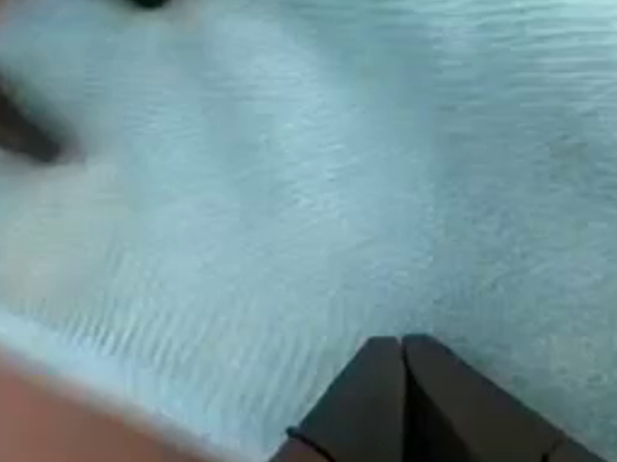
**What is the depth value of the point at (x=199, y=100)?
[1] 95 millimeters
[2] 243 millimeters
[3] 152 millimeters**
3

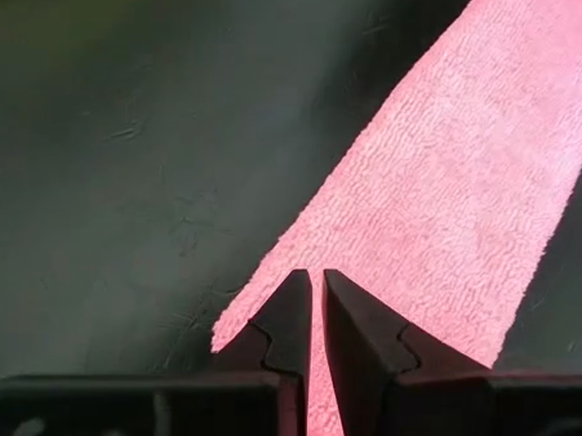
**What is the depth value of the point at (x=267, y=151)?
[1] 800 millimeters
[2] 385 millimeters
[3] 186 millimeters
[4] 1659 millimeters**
3

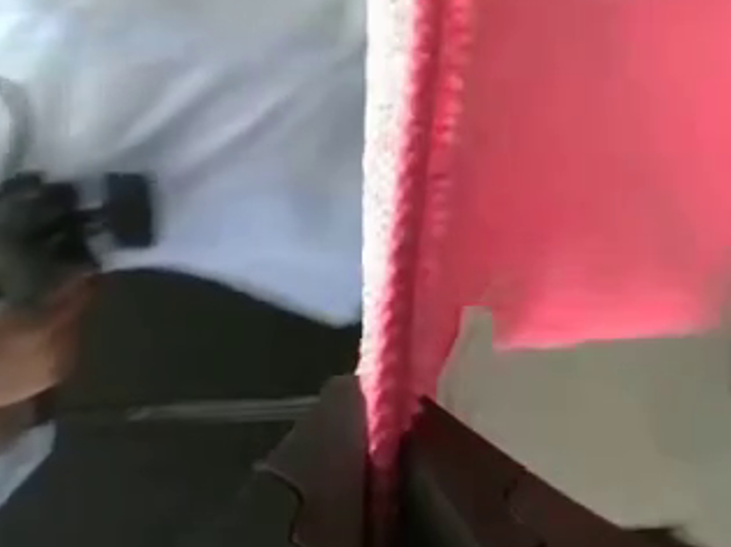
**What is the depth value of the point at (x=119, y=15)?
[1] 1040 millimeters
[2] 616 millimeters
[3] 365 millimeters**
2

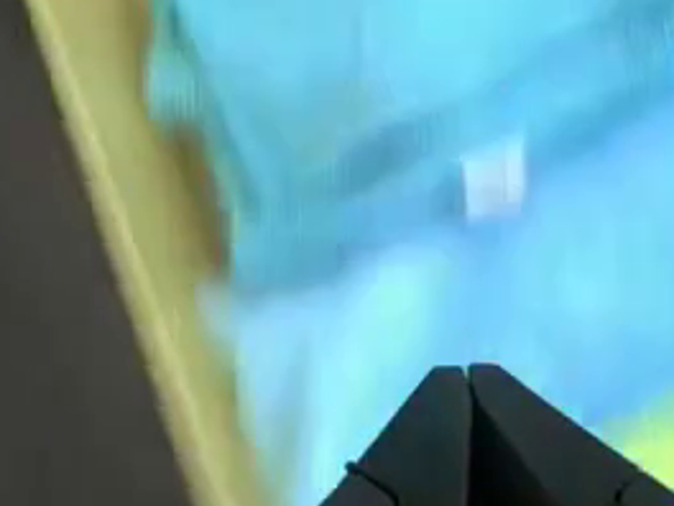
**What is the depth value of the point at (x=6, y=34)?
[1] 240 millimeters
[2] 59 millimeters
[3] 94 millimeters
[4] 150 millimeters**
1

